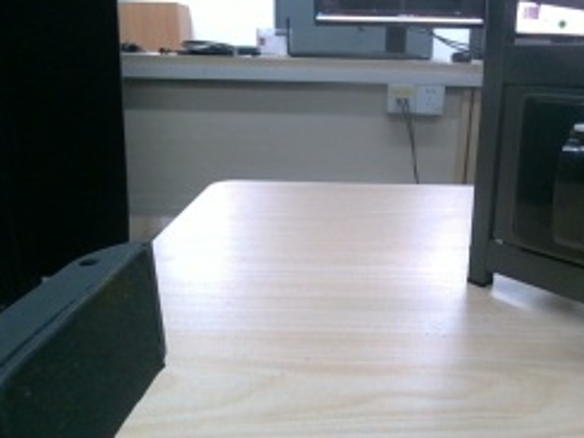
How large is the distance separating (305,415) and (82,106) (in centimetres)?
126.4

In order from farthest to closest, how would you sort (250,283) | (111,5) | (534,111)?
(111,5) → (250,283) → (534,111)

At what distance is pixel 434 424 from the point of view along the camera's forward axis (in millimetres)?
182

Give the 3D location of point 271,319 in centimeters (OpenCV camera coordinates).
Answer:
(-0.9, 5.1, 26.8)

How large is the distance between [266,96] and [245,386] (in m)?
1.434

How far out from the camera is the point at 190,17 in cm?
367.2

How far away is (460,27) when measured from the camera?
1786 millimetres

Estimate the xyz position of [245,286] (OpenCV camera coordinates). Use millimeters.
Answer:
(-26, 39, 311)

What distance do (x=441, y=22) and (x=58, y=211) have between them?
1.352m

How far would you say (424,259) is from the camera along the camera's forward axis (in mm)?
346

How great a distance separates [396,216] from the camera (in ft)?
1.486

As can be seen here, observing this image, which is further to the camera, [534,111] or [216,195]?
[216,195]

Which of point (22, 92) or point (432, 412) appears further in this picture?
point (22, 92)

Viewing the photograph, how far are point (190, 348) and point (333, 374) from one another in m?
0.068

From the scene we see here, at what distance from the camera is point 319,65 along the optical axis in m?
1.526

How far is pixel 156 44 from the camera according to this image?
3584mm

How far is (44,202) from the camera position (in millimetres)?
1353

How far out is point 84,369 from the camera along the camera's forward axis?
7.5 cm

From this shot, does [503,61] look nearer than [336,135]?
Yes

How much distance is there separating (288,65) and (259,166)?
0.318 m

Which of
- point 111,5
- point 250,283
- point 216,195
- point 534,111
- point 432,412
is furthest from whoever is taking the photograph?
point 111,5

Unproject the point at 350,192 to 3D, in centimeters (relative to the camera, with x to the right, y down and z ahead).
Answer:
(6.2, -2.7, 54.1)

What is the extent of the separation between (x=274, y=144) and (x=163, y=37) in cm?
232.1
